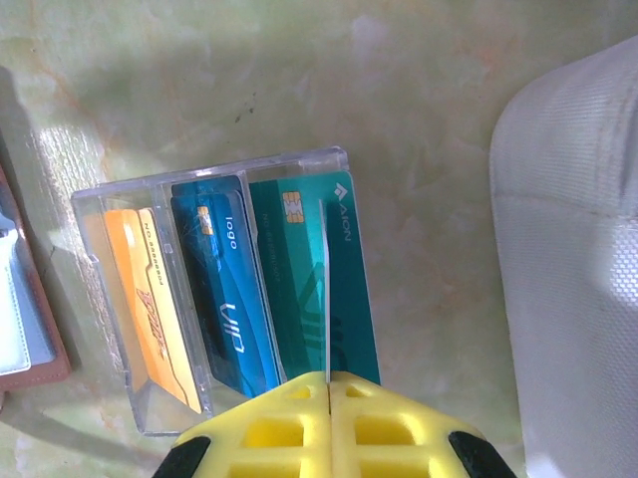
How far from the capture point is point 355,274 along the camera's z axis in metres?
0.126

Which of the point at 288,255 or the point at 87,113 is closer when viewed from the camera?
the point at 288,255

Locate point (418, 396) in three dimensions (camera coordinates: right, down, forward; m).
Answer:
(0.052, 0.085, 0.208)

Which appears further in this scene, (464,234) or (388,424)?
(464,234)

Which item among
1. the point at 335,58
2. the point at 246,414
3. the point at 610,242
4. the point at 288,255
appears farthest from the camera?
the point at 335,58

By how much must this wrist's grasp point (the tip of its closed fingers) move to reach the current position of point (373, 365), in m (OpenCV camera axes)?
(0.016, 0.007, 0.041)

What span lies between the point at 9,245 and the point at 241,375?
0.411 feet

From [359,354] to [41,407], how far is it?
0.187 m

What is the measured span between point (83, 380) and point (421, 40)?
24.0cm

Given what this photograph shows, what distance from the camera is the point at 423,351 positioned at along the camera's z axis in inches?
7.97

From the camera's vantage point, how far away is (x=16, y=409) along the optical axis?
208 mm

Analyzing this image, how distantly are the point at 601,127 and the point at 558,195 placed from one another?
0.088ft

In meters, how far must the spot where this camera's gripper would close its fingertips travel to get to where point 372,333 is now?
0.041

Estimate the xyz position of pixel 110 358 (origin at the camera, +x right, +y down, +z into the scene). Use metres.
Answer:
(-0.111, 0.063, 0.202)

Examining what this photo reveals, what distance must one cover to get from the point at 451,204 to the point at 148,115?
148mm

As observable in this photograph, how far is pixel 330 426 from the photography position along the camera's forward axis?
65 mm

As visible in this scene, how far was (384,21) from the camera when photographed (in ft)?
0.559

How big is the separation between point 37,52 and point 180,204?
100mm

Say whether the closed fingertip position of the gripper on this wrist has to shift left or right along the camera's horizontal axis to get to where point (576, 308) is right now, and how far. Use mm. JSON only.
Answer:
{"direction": "right", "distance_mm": 85}

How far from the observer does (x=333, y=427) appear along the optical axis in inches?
2.57

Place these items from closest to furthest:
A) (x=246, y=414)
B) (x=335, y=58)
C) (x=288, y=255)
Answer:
(x=246, y=414) → (x=288, y=255) → (x=335, y=58)

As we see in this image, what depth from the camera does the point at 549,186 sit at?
0.443 ft

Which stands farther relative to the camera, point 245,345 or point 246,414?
point 245,345

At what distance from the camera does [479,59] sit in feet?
0.570

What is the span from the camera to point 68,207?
18.6 cm

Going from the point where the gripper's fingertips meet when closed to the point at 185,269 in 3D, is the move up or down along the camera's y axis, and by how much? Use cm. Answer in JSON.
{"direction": "up", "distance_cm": 2.5}

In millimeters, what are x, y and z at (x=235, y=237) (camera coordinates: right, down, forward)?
(-30, -1, 136)
